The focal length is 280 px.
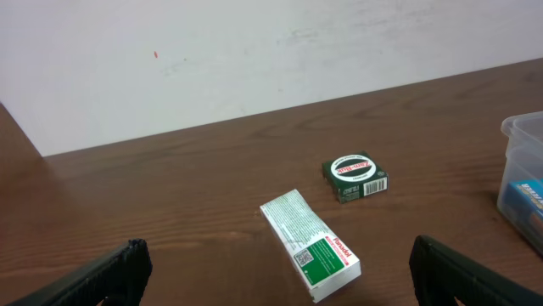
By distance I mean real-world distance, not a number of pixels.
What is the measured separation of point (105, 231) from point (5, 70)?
1.443ft

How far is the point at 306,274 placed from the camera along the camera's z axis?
0.238m

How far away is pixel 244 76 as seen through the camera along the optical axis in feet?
1.881

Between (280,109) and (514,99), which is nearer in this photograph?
(514,99)

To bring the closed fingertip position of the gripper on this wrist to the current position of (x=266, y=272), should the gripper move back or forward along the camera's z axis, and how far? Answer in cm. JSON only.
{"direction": "forward", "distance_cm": 18.3}

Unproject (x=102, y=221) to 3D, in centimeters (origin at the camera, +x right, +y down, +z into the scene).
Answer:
(-25.1, 9.9, 40.0)

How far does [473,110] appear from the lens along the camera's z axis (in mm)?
455

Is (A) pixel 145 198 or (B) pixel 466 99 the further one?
(B) pixel 466 99

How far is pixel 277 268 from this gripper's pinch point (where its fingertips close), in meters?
0.202

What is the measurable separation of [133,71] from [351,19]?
17.50 inches

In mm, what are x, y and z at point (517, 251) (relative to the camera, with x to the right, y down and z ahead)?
(219, 87, 245)

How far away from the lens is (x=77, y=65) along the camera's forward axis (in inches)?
21.52

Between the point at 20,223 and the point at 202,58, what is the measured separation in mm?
415

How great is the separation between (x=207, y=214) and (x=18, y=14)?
517 millimetres

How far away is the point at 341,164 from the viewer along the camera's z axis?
358 millimetres

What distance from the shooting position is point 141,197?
43.4 centimetres

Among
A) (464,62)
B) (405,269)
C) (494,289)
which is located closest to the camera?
(494,289)

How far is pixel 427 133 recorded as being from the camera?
42.7 centimetres

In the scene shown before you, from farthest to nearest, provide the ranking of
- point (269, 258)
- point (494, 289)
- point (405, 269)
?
point (269, 258) > point (405, 269) > point (494, 289)

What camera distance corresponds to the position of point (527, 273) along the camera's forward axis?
0.749 ft

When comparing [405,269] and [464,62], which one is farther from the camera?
[464,62]

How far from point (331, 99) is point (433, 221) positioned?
37.2 cm

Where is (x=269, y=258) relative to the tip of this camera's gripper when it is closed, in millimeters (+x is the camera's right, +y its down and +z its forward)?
(-3, 78, 196)

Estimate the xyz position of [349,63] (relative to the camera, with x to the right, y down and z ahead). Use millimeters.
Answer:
(157, -185, 565)

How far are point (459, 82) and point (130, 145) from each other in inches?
27.96

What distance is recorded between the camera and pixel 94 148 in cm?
63.7

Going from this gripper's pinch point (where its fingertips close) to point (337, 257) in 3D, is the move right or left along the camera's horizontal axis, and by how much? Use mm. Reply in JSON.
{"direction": "right", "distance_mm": 58}
